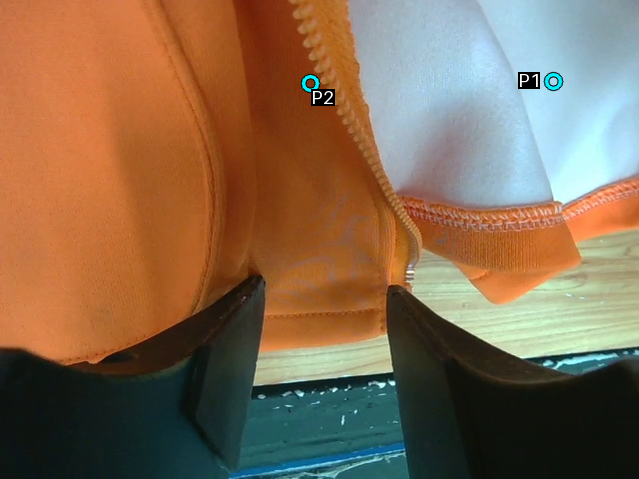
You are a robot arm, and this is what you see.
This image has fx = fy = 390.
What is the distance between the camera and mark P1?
12.8 centimeters
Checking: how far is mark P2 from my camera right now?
10.9 centimeters
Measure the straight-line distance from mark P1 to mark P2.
8.3 centimeters
